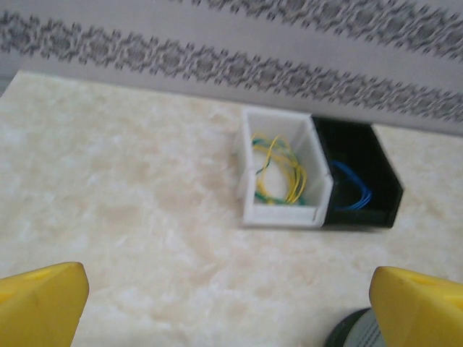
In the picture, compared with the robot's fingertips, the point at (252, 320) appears lower.
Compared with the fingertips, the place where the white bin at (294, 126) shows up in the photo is higher.
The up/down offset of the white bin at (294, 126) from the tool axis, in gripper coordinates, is 2.5 in down.
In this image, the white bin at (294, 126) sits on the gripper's right.
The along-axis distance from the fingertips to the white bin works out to 15.6 in.
